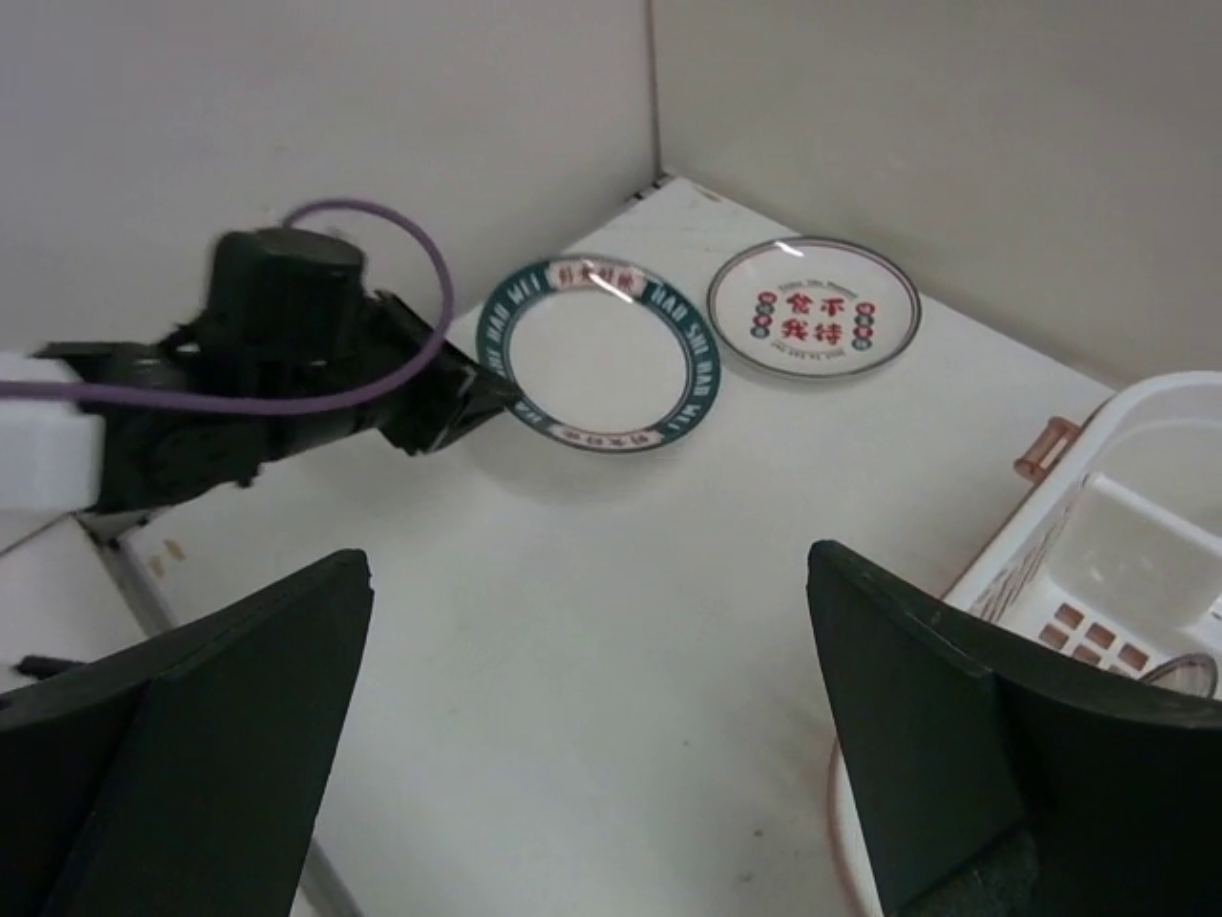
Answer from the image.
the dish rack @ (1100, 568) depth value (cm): 49.6
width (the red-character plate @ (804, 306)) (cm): 20.0
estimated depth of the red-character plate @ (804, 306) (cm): 73.0
